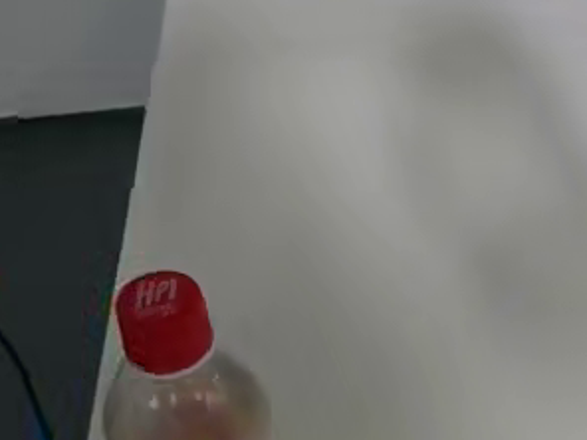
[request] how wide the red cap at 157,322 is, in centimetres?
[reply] 3 centimetres
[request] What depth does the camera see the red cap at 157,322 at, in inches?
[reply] 10 inches
